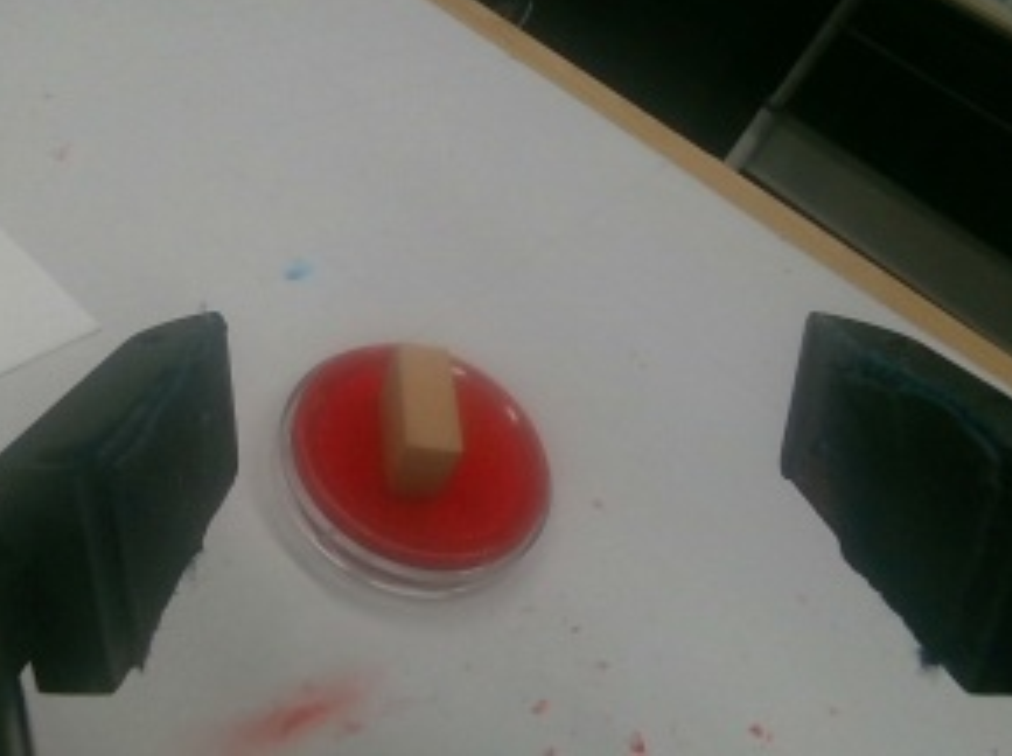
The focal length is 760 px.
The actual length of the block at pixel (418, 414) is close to 4cm.
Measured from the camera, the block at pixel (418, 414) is 19cm away.
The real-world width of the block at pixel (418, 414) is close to 2cm.
